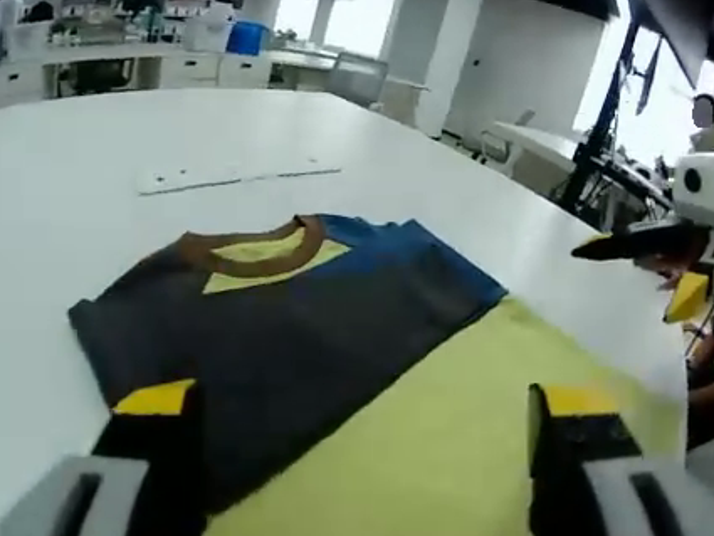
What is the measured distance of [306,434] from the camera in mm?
177

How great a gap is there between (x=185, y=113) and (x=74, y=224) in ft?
1.435

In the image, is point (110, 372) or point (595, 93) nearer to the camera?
point (110, 372)

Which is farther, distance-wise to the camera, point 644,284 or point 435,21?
point 435,21

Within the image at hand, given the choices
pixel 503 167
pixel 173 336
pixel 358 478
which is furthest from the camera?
pixel 503 167

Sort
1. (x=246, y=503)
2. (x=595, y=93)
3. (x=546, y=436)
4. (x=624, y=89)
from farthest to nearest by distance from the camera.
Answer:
(x=595, y=93)
(x=624, y=89)
(x=246, y=503)
(x=546, y=436)

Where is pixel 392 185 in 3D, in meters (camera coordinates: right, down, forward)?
(0.053, -0.124, 0.524)

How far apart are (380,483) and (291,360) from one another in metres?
0.094

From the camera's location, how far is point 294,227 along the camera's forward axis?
351 millimetres

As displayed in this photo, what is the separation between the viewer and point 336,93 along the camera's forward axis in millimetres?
2566

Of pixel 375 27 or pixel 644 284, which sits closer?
pixel 644 284

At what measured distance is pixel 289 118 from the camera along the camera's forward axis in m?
0.720

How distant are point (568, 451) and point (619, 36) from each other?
5339 mm

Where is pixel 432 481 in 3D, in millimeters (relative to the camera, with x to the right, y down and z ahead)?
(42, 121, 170)

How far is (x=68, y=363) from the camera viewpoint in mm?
161

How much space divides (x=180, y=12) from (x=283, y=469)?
6.514m

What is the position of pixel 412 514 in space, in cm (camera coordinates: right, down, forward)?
(2.8, 13.0, 15.2)

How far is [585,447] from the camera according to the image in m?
0.070

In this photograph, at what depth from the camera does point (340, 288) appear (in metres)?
0.288

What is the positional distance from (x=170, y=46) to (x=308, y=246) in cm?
282.5

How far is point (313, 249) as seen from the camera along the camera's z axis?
0.325 m

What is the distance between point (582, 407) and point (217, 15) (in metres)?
2.640

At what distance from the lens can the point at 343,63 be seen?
248.9 centimetres
